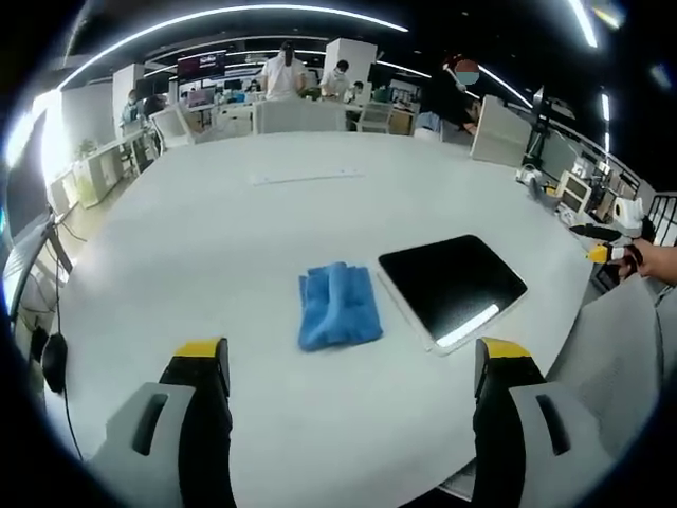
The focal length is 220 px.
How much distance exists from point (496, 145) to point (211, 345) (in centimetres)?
155.9

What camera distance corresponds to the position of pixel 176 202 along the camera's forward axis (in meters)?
0.44

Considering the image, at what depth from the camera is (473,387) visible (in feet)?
0.59

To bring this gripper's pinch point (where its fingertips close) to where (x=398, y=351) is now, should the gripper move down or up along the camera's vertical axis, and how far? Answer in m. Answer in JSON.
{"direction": "down", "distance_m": 0.062}

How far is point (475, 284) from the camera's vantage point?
30.1 cm

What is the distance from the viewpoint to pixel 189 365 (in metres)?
0.07

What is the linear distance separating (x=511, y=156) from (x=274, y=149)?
152.0cm

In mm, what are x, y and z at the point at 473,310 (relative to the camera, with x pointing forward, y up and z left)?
(263, -83, -173)

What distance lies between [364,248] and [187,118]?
84.59 inches

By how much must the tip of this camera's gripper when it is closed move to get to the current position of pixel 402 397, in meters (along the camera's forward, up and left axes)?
(0.057, -0.095, -0.057)

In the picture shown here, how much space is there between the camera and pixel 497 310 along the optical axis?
26.1 centimetres

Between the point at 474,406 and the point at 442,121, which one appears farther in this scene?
the point at 442,121

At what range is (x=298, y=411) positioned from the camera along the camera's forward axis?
16.4cm

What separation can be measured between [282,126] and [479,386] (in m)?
1.30

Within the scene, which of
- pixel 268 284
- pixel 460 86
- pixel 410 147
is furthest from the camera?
pixel 460 86

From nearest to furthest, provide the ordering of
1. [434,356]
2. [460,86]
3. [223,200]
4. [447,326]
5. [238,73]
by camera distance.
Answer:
[434,356] → [447,326] → [223,200] → [460,86] → [238,73]

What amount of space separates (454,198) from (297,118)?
3.166 ft

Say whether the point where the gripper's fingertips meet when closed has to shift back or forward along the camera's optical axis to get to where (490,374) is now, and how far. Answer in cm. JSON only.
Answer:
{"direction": "back", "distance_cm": 5.7}

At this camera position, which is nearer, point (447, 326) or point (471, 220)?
point (447, 326)

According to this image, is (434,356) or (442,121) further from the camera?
(442,121)

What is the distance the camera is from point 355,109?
2.53 m

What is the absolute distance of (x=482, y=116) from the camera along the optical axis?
900 mm

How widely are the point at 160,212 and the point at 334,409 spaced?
1.826 ft

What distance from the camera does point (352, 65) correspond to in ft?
11.41

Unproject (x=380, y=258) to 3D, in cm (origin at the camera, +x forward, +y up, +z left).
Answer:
(33.2, -1.4, -5.0)

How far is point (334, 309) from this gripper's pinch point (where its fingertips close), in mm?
113

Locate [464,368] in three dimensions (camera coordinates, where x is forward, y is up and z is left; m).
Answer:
(0.202, -0.135, -0.134)
